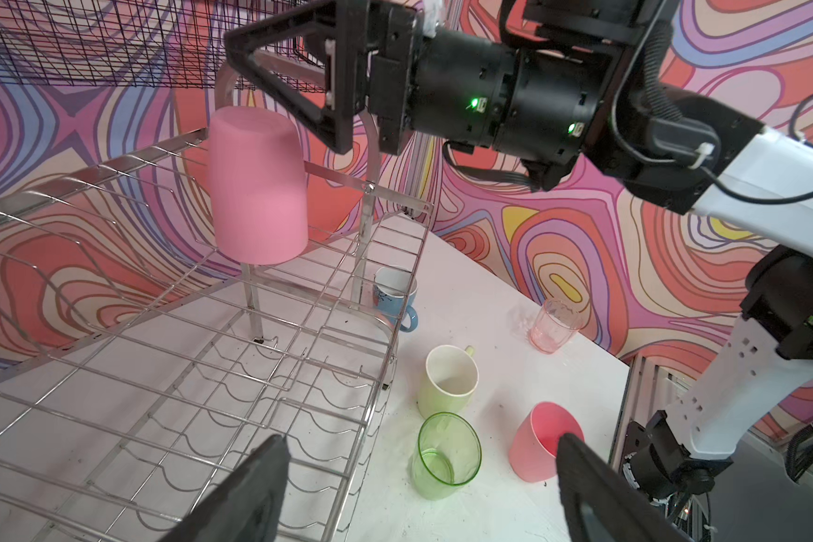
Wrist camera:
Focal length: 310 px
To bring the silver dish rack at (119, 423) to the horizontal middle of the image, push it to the right.
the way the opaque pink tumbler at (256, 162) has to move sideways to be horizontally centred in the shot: right.
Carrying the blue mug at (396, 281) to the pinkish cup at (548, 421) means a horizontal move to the right in the frame.
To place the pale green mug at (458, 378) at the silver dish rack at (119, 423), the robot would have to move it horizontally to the left in the image.
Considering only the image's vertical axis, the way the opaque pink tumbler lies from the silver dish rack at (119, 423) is up.
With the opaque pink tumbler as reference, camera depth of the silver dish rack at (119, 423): farther.
